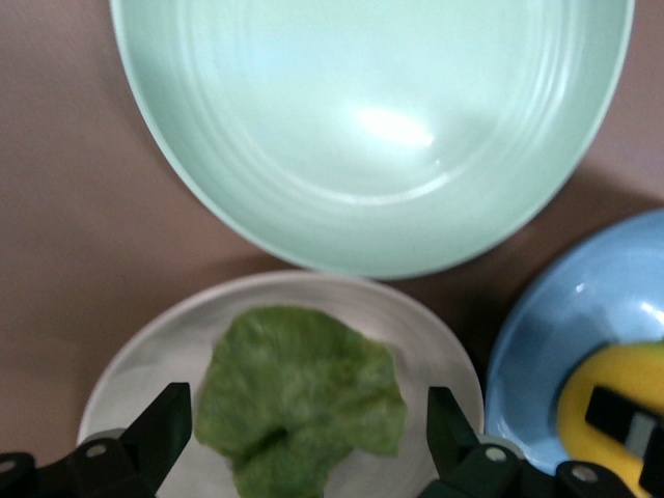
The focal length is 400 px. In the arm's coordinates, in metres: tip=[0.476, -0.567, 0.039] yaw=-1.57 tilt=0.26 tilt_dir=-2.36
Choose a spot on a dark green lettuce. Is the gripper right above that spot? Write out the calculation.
Dark green lettuce: pixel (301, 404)
Spot straight below the gripper: (304, 378)
Error right in the picture ≈ -0.002 m
Error up in the picture ≈ -0.011 m
Picture right, in the arm's axes = (cos(yaw), sin(yaw)) = (cos(-1.57), sin(-1.57)) = (0.001, -1.000)
Picture up, in the arm's axes = (-sin(yaw), cos(yaw)) = (1.000, 0.001)
Move = error right * picture right + error up * picture up = -0.002 * (0.001, -1.000) + (-0.011) * (1.000, 0.001) = (-0.011, 0.002) m
New position = tip + move = (0.476, -0.567) + (-0.011, 0.002) = (0.465, -0.565) m
Distance to move = sqrt((-0.011)^2 + 0.002^2) = 0.011 m
Lined up (within 0.02 m)? 0.011 < 0.02, so yes
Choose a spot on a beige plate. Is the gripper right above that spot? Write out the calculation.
Beige plate: pixel (166, 342)
Spot straight below the gripper: (304, 378)
Error right in the picture ≈ -0.061 m
Error up in the picture ≈ 0.017 m
Picture right, in the arm's axes = (cos(yaw), sin(yaw)) = (cos(-1.57), sin(-1.57)) = (0.001, -1.000)
Picture up, in the arm's axes = (-sin(yaw), cos(yaw)) = (1.000, 0.001)
Move = error right * picture right + error up * picture up = -0.061 * (0.001, -1.000) + 0.017 * (1.000, 0.001) = (0.017, 0.061) m
New position = tip + move = (0.476, -0.567) + (0.017, 0.061) = (0.493, -0.506) m
Distance to move = sqrt(0.017^2 + 0.061^2) = 0.063 m
Lined up (within 0.02 m)? 0.063 >= 0.02, so no
